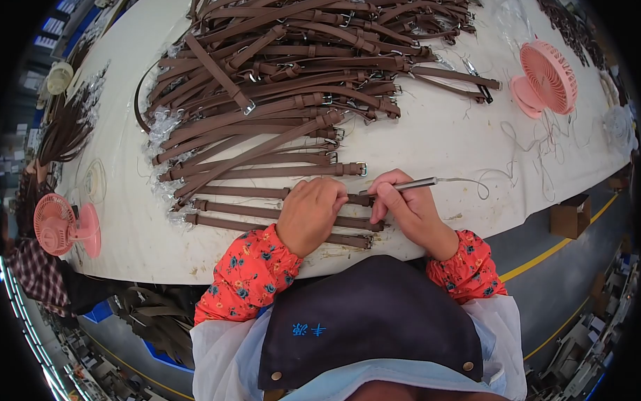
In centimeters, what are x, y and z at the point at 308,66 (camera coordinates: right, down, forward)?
(-1.8, -20.9, 28.7)

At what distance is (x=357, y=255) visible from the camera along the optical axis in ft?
1.090

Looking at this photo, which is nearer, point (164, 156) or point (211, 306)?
point (211, 306)

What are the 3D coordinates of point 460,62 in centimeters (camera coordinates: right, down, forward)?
(27.4, -27.2, 28.8)

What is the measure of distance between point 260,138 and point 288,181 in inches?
3.43

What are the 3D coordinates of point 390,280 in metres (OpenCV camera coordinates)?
(0.089, 0.101, 0.249)

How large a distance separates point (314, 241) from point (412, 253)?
6.65 inches

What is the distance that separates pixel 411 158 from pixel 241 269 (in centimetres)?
30.9

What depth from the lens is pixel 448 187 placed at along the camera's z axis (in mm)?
314

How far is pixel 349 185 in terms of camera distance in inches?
12.92

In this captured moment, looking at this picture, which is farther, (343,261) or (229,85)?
(343,261)

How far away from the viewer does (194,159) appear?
35.3 cm

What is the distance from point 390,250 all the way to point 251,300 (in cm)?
22.6

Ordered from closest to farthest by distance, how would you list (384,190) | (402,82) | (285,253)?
(384,190) → (285,253) → (402,82)

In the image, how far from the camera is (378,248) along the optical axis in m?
0.330

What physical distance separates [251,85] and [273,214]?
0.215m

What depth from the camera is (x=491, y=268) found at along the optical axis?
254 mm

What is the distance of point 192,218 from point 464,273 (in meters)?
0.462

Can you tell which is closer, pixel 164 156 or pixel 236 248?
pixel 236 248

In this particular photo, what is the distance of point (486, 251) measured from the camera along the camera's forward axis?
0.828ft

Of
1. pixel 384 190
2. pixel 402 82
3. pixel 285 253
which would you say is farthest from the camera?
pixel 402 82

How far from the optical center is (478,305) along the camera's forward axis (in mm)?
229

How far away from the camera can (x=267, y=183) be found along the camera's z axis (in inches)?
13.40
